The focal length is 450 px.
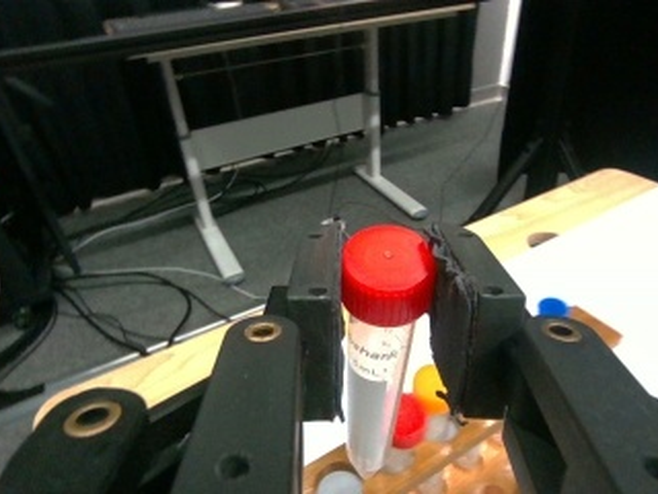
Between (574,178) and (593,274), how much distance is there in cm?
123.3

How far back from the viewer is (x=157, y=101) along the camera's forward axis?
1928 mm

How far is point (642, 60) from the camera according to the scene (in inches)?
44.52

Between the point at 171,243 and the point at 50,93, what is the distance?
0.735 metres

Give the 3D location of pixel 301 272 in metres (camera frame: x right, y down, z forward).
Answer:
(-0.005, 0.005, 0.085)

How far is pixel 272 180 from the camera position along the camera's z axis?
2070 mm

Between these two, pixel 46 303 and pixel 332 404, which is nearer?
pixel 332 404

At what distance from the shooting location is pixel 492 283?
0.077 metres

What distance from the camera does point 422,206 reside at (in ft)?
5.663

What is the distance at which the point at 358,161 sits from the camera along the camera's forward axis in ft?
7.207

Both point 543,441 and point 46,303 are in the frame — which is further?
point 46,303

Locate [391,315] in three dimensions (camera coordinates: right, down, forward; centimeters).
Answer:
(1.3, 1.4, 9.0)

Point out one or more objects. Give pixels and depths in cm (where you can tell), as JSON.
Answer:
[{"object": "red-capped tube", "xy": [381, 340], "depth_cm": 9.6}, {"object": "rack", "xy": [422, 455]}]

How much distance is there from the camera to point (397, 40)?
2.220m

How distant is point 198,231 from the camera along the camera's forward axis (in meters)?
1.785

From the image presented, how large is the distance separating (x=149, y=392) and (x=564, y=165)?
5.060ft

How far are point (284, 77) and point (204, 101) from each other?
1.222ft

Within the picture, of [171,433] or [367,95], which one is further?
[367,95]
